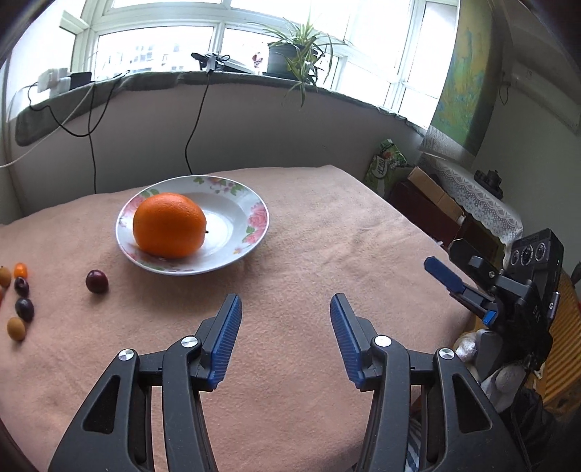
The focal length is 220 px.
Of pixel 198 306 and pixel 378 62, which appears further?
pixel 378 62

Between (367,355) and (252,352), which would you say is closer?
(367,355)

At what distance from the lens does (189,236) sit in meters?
0.191

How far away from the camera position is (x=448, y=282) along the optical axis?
199 millimetres

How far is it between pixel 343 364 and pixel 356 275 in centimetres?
11.1

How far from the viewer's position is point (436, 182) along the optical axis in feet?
3.220

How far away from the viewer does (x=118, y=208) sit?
0.258m

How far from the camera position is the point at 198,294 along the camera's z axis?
19.0cm

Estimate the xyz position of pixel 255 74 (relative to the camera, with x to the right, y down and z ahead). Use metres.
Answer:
(-0.071, -0.393, 0.417)

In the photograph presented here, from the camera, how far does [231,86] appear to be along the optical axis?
0.404 m

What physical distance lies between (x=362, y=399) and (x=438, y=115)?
48.06 inches

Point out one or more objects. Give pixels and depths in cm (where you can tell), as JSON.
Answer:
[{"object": "large orange", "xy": [169, 230], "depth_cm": 17.8}, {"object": "white floral plate", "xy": [251, 218], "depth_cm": 26.2}, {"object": "dark red cherry", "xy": [97, 280], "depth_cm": 15.5}, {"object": "lace-covered cabinet", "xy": [468, 196]}, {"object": "potted plant", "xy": [291, 55]}, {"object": "blanket-covered table", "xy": [327, 236], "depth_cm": 29.7}]

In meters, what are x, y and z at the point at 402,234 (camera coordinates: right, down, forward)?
(0.198, -0.012, 0.342)

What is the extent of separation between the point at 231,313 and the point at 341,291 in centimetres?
15.3

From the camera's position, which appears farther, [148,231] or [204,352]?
[148,231]

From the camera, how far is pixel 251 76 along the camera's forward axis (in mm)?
411

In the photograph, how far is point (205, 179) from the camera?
297 mm

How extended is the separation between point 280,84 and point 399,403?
0.602m
